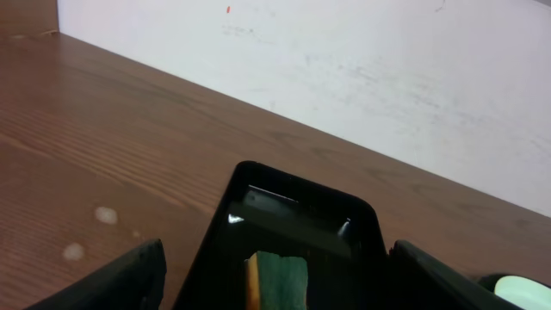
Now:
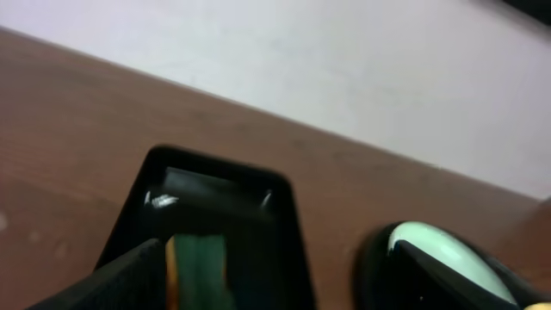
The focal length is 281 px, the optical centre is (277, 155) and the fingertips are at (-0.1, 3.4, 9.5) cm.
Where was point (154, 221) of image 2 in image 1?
[237, 236]
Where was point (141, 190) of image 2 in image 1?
[226, 204]
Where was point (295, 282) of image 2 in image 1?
out of view
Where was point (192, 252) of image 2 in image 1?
[275, 272]
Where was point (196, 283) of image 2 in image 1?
[279, 303]
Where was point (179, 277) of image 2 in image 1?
[261, 295]
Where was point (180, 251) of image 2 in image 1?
[263, 268]
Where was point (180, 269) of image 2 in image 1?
[262, 287]
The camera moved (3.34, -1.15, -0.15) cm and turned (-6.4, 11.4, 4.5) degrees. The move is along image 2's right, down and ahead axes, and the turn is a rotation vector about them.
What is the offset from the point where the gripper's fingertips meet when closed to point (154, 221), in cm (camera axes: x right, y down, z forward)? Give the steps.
Match in image 1: (237, 236)
Lens distortion: small
Without the rotation = (237, 236) rotated by (6.4, -11.4, -4.5) degrees = (185, 211)
Disparity in x = 185 − 154 = 31 px
Pixels from centre = 185 − 277 = -92 px
Depth = (focal length × move right − pixels from centre × move ahead) / disparity = (281 × 3.34 − (-92) × (-0.15)) / 31 = (938.54 − 13.8) / 31 = 924.74 / 31 = 29.8 cm
Right of the camera = (x − centre x) × depth / focal length = (154 − 277) × 29.8 / 281 = -13.0 cm
Down from the camera = (y − centre y) × depth / focal length = (221 − 155) × 29.8 / 281 = 7.0 cm
From the fingertips = (right, down, depth) − fingertips = (-13.0, 7.0, 29.8) − (-0.1, 3.4, 9.5) = (-12.9, 3.6, 20.3) cm
Would closing now pinch that exact spot? no
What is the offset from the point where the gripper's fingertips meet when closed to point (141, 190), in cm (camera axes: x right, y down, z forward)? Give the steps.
Match in image 1: (226, 204)
Lens distortion: small
Without the rotation = (226, 204) rotated by (6.4, -11.4, -4.5) degrees = (170, 180)
Disparity in x = 170 − 141 = 29 px
Pixels from centre = 170 − 277 = -107 px
Depth = (focal length × move right − pixels from centre × move ahead) / disparity = (281 × 3.34 − (-107) × (-0.15)) / 29 = (938.54 − 16.05) / 29 = 922.49 / 29 = 31.8 cm
Right of the camera = (x − centre x) × depth / focal length = (141 − 277) × 31.8 / 281 = -15.4 cm
Down from the camera = (y − centre y) × depth / focal length = (190 − 155) × 31.8 / 281 = 4.0 cm
From the fingertips = (right, down, depth) − fingertips = (-15.4, 4.0, 31.8) − (-0.1, 3.4, 9.5) = (-15.3, 0.6, 22.3) cm
Would closing now pinch that exact spot? no
